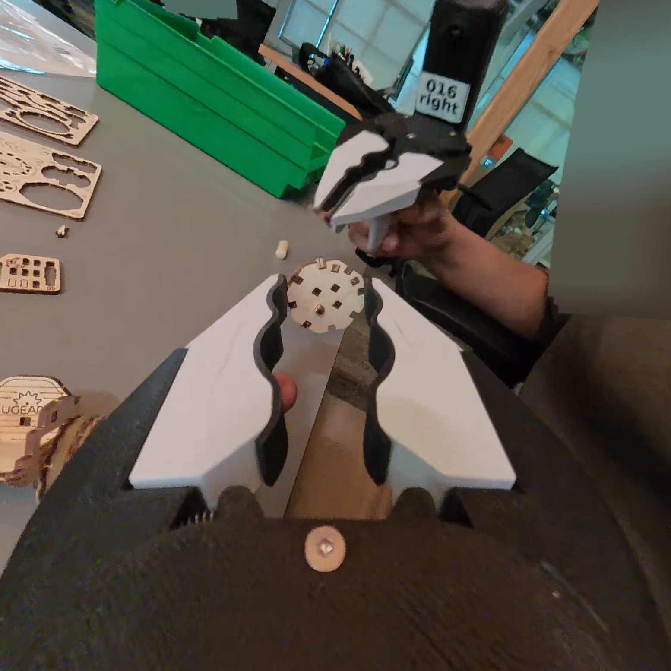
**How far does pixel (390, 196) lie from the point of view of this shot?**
200 mm

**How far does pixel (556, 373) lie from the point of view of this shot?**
268 mm

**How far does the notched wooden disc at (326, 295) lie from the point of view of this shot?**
141 mm

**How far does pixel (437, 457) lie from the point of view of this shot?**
69 mm

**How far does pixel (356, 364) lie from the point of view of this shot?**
288 mm

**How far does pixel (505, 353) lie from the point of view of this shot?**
389 mm

